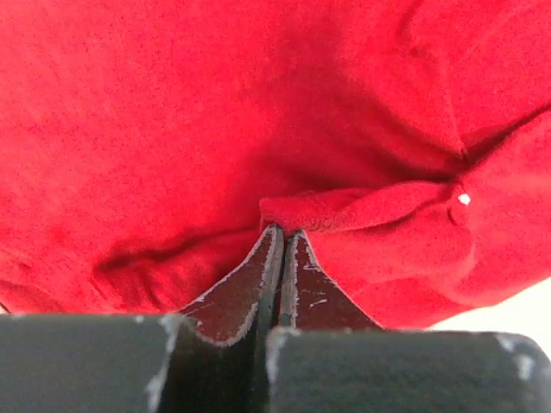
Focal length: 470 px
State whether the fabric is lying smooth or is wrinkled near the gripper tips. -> The fabric is wrinkled and bunched up near the gripper tips.
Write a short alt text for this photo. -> A dark gripper with worn edges reaches into a rumpled red cloth on a white surface.
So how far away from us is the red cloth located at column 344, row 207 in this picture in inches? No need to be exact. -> Looks like 8in.
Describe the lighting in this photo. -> Bright, with soft shadows in the folds
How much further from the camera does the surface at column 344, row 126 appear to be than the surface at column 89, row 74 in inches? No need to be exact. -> Around 1in, I think.
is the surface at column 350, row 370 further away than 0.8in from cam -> yes
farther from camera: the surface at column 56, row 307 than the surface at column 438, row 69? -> yes
